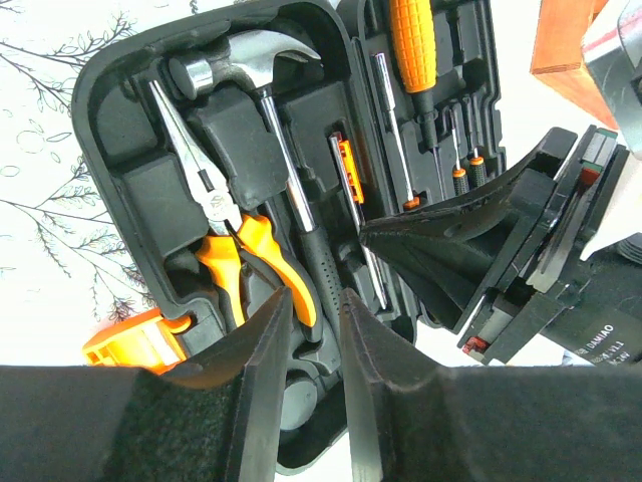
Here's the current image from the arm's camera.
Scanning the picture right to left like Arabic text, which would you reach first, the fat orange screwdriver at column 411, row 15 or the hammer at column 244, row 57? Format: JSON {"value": "the fat orange screwdriver"}
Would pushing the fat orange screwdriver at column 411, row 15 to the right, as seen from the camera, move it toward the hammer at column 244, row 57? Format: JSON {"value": "no"}
